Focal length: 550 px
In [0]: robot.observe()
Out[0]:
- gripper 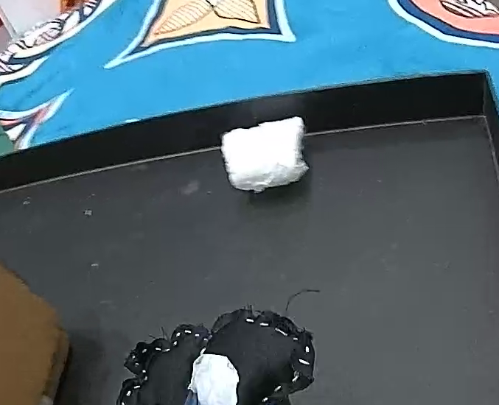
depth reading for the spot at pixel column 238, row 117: 0.34 m.
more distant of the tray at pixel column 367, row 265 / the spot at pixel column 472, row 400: The tray at pixel column 367, row 265.
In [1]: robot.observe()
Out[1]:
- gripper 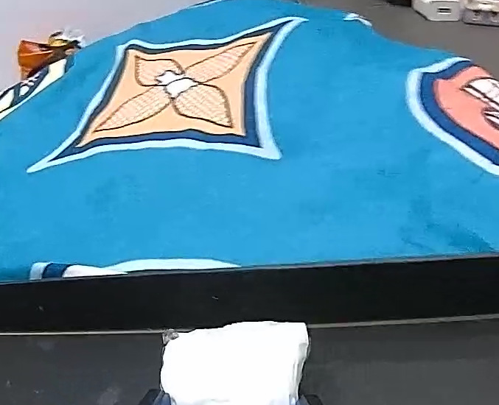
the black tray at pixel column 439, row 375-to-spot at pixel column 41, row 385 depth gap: 0.04 m.
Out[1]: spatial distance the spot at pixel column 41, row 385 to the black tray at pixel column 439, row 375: 0.16 m.
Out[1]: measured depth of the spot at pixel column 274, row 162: 0.31 m.
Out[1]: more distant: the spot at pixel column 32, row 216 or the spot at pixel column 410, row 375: The spot at pixel column 32, row 216.
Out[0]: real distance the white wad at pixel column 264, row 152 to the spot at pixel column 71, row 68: 0.31 m.
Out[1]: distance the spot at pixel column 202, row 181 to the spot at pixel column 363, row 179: 0.09 m.
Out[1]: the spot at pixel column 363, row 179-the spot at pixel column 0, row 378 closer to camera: The spot at pixel column 0, row 378.
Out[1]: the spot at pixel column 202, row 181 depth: 0.32 m.
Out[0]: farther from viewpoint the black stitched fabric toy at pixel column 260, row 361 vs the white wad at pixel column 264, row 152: The white wad.
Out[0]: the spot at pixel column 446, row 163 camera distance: 0.29 m.
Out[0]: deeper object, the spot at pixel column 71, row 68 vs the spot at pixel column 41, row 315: The spot at pixel column 71, row 68.
